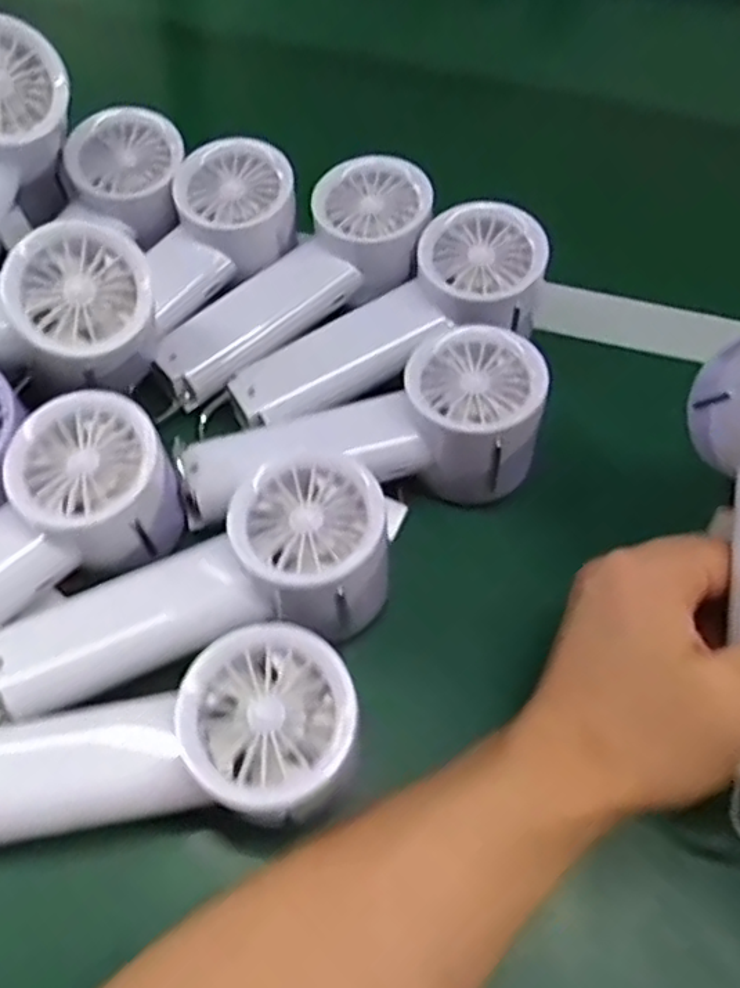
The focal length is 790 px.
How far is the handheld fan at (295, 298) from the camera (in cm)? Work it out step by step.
Opposite edges: (414, 164), (171, 412)
Physical size ≈ 18.4 cm
Apparent size = √((414 - 171)² + (412 - 164)²) = 347 px
Distance from the camera = focal length · physical size / apparent size = 790 · 18.4 / 347 = 41.9 cm
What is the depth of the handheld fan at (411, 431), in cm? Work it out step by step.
Opposite edges: (178, 454), (542, 421)
Physical size ≈ 17.4 cm
Apparent size = √((542 - 178)² + (454 - 421)²) = 365 px
Distance from the camera = focal length · physical size / apparent size = 790 · 17.4 / 365 = 37.7 cm
